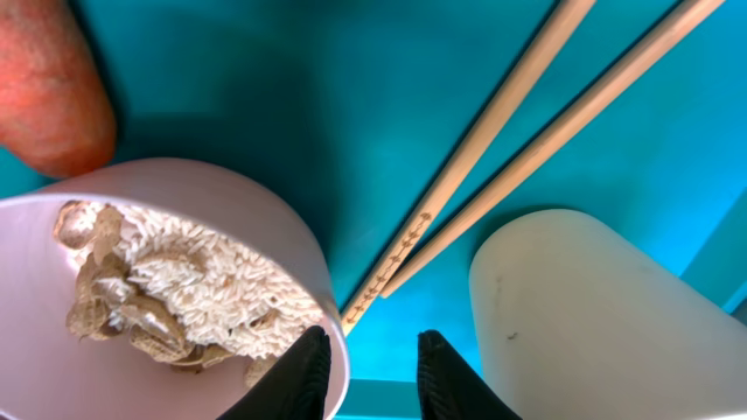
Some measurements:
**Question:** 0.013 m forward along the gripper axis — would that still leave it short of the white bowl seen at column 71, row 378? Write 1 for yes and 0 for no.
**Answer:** 1

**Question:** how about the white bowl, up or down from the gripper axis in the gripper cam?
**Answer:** Down.

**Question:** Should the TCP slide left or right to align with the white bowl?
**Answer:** Left.

